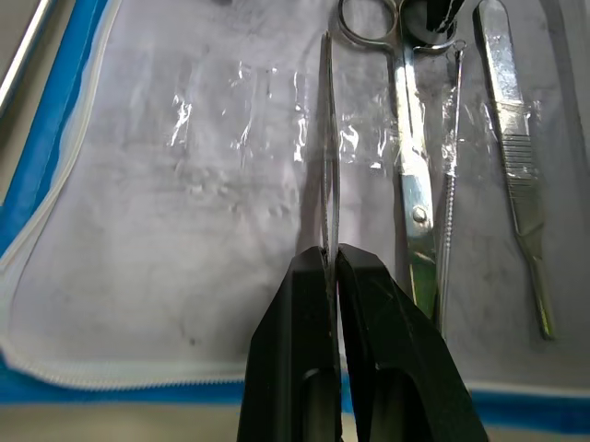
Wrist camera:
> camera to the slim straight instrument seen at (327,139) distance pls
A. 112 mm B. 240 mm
A
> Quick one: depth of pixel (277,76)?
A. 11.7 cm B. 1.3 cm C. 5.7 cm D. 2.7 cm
A
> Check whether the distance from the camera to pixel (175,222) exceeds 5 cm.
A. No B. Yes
B
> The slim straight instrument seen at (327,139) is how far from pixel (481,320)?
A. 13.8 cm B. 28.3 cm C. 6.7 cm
C
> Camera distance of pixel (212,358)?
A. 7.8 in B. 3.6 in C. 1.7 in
B
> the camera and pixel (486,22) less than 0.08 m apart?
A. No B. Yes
A
